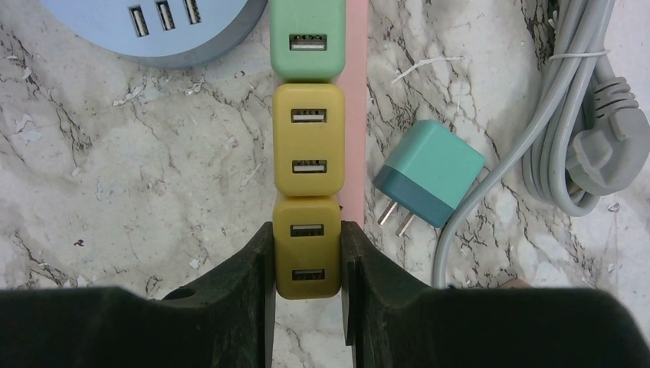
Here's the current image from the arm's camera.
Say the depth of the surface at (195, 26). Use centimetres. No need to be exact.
15 cm
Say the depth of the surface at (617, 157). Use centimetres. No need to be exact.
16 cm
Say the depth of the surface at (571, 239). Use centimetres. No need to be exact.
21 cm
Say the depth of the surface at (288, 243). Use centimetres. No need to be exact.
13 cm
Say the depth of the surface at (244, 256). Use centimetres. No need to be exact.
10 cm
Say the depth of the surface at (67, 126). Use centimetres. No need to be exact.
18 cm
